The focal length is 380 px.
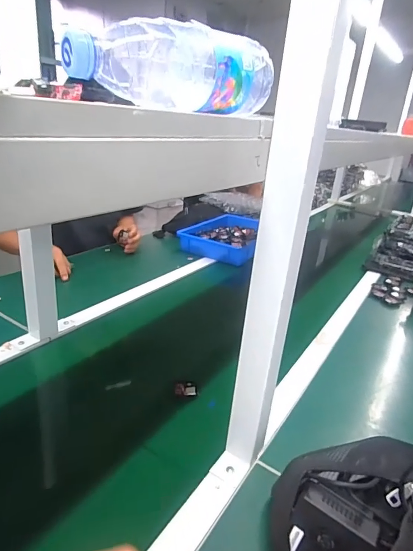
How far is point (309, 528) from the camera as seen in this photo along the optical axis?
1.212 feet

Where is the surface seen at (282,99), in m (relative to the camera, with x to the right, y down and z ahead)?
(0.069, -0.160, 0.343)

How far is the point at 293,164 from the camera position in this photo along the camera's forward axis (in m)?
0.355

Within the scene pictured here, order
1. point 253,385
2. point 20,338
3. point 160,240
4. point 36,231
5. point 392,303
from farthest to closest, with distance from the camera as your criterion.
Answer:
point 160,240, point 392,303, point 20,338, point 36,231, point 253,385

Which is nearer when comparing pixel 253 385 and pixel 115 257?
pixel 253 385

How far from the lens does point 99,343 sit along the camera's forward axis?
92.1 cm

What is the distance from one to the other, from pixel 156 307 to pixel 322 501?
699 mm

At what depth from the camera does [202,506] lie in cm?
44.1

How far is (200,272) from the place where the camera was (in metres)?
1.069

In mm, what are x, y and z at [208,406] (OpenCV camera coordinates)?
(3, 204, 588)

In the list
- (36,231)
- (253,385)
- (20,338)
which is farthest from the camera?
(20,338)

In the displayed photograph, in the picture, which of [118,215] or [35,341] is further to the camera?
[118,215]

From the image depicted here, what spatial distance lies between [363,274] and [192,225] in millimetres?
606

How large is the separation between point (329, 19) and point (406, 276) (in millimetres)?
1169

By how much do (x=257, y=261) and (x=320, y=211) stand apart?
2129 mm

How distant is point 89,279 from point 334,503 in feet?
3.100

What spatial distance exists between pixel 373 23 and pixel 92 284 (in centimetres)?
214.3

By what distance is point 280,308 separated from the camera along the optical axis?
1.335 feet

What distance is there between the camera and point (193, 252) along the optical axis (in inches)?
48.34

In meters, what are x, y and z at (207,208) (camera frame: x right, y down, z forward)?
(0.003, -0.261, 1.459)

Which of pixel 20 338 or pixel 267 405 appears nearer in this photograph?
pixel 267 405

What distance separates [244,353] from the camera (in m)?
0.448

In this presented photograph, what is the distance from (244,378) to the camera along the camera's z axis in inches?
18.09
